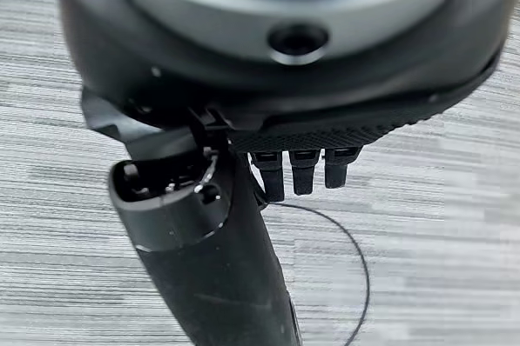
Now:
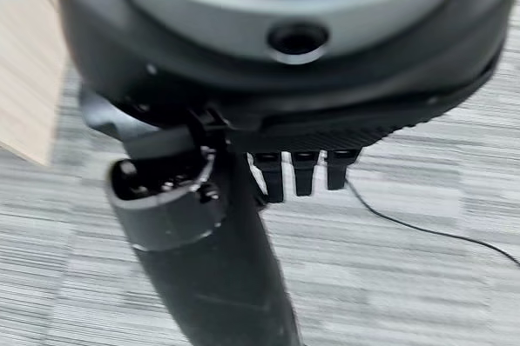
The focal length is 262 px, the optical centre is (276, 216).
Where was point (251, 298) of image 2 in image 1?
on the gripper
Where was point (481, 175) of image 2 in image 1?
hidden
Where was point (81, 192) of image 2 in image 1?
out of view
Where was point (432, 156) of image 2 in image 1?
hidden
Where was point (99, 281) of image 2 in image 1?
out of view
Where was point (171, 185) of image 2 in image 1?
moved
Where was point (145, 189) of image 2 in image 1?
on the gripper
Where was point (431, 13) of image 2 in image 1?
on the gripper
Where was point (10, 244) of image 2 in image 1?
out of view
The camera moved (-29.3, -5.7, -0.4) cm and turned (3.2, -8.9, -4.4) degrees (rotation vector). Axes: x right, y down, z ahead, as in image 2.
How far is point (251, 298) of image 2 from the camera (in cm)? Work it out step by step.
In image 1: it moves with the camera, so can't triangulate
Depth ≈ 11.2 cm
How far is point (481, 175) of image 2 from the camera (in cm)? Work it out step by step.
In image 1: hidden, so can't triangulate
Depth ≈ 79.8 cm
